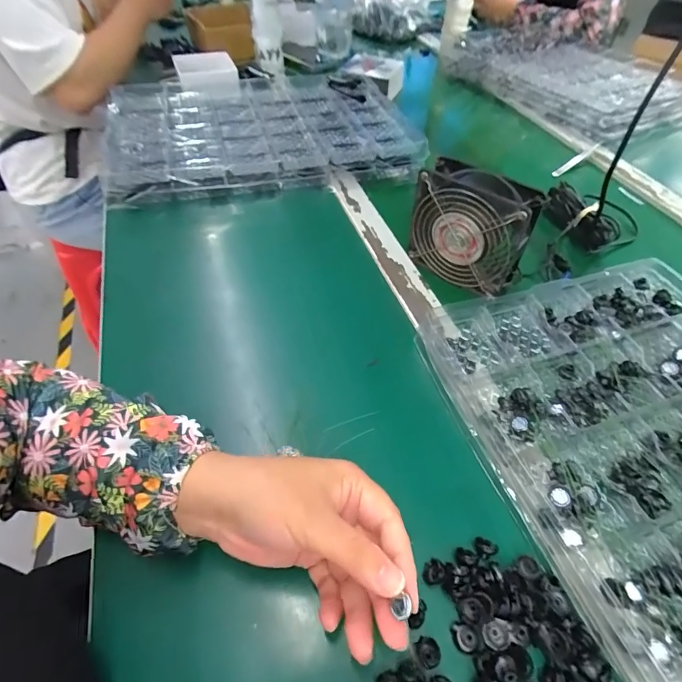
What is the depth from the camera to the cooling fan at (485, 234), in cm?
42.9
